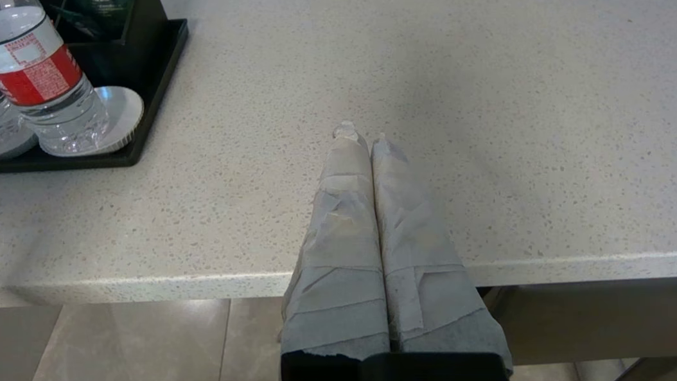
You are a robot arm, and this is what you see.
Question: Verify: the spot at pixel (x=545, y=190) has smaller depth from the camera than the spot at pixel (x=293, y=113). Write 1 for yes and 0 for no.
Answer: 1

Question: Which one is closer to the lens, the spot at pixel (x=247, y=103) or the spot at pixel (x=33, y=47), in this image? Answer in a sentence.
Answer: The spot at pixel (x=33, y=47) is the nearer one.

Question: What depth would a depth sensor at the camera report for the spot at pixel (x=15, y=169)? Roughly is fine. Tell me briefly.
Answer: About 39 centimetres.

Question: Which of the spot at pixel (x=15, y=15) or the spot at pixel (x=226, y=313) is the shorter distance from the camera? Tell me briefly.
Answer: The spot at pixel (x=15, y=15), by the look of it.

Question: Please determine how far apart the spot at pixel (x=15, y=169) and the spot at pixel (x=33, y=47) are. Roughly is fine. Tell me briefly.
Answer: Approximately 13 centimetres.

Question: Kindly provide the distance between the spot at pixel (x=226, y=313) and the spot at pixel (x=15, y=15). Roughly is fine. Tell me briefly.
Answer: Just about 97 centimetres.

